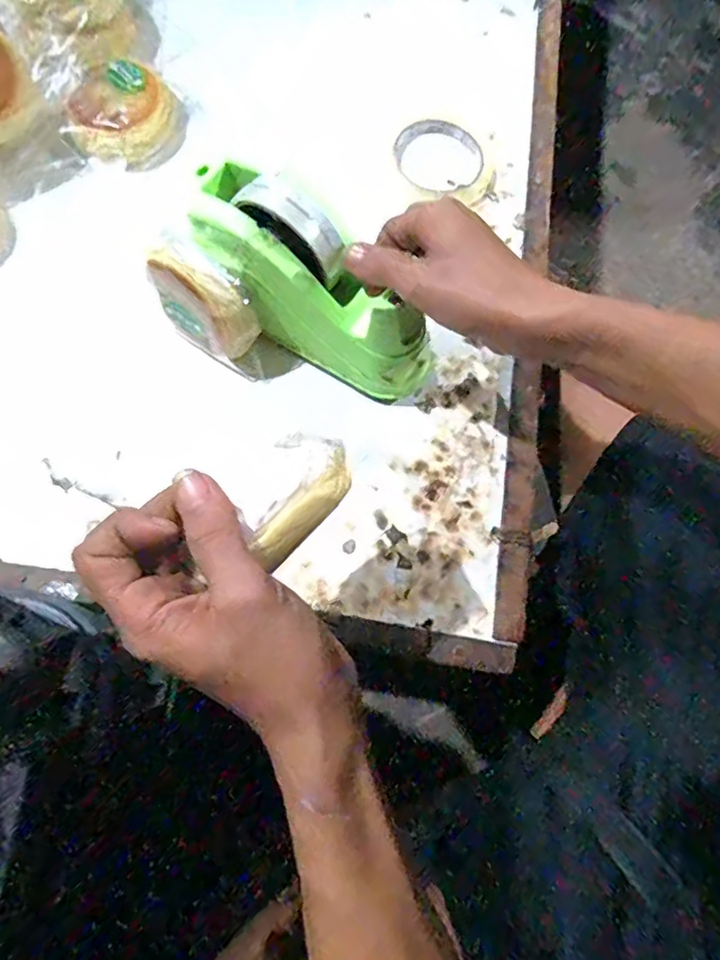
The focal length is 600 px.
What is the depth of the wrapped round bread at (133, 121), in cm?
52.0
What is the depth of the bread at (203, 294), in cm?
44.3
